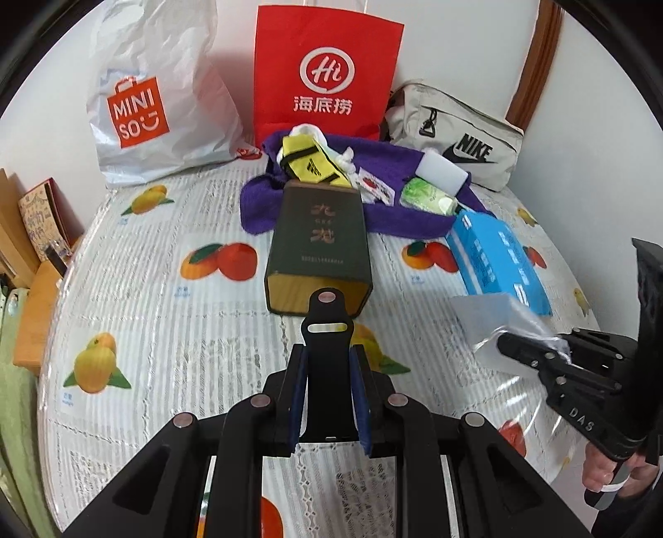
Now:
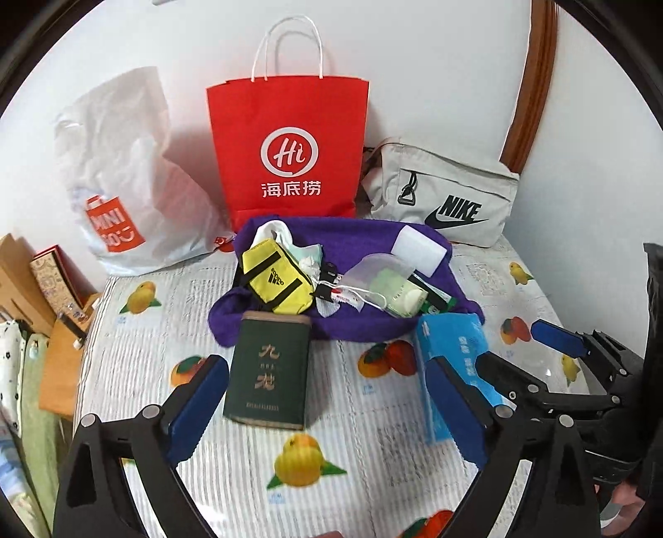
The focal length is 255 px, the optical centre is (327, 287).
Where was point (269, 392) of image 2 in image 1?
[329, 245]
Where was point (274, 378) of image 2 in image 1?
[333, 232]
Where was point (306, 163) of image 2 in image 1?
[341, 82]
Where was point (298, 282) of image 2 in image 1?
[335, 175]
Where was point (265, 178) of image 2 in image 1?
[300, 91]
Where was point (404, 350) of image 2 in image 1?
[443, 250]
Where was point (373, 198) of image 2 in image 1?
[394, 132]
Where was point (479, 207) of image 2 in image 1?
[490, 149]
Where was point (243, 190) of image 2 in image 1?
[275, 101]
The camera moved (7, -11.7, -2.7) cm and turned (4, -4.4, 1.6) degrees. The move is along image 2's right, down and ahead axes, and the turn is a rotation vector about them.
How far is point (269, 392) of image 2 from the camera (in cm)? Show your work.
Match in image 1: (329, 245)
Lens distortion: too large to triangulate
Depth by eye ≈ 22.1 cm
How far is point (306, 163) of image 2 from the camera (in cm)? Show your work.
Match in image 1: (341, 82)
Lens distortion: too large to triangulate
Depth by eye ≈ 35.4 cm
